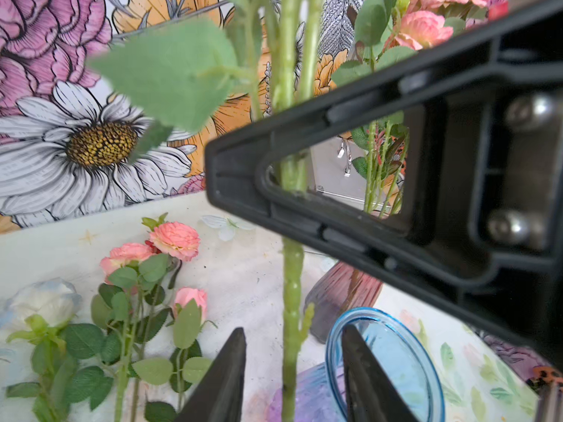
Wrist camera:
**Question:** Reading this photo left to right like a line of text, which comes first, the pink rose at 176,238 or the pink vase?
a. the pink rose b. the pink vase
**Answer:** a. the pink rose

**Question:** In which direction, leftward or rightward from the camera, would a sideways sweep of the pink rose at 176,238 bring it into contact with the pink vase?
a. leftward b. rightward
**Answer:** b. rightward

